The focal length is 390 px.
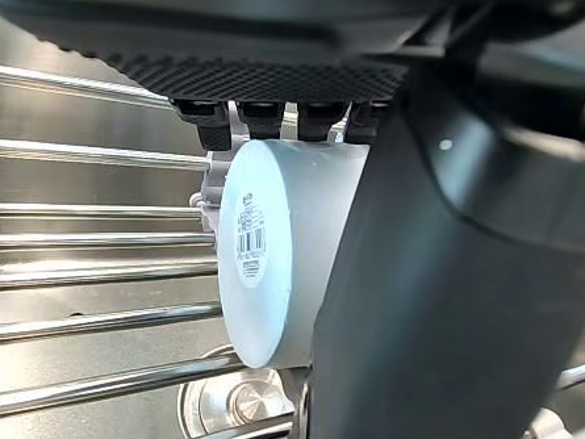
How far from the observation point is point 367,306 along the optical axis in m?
0.057

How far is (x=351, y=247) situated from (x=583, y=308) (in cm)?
2.9

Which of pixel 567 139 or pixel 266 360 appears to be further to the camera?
pixel 266 360

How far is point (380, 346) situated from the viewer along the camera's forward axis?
0.179ft

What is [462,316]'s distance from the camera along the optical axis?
48 mm

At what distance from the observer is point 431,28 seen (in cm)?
4.8

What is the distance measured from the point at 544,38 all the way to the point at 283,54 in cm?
3.2

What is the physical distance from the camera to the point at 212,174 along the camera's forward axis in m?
0.184

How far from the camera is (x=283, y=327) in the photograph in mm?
107

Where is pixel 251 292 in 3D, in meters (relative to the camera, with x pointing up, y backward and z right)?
(-0.023, -0.123, -0.013)

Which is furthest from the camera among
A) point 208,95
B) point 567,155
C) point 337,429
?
point 208,95

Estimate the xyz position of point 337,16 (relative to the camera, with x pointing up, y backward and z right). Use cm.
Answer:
(2.5, -4.7, 0.5)

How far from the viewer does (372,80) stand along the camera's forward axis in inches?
2.91

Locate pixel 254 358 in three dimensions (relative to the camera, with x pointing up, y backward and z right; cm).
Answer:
(-4.2, -12.0, -1.2)

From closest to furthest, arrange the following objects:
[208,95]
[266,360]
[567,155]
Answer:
1. [567,155]
2. [208,95]
3. [266,360]

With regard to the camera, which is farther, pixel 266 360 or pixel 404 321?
pixel 266 360

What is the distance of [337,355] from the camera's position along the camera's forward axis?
66 millimetres

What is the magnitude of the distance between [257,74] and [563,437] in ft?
0.452

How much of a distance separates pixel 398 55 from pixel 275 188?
66 mm

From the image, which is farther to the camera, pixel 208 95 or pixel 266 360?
pixel 266 360

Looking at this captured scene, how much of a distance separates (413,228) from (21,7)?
57 mm

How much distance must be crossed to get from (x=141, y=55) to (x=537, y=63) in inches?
2.18

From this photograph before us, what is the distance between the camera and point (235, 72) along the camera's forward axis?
0.073m
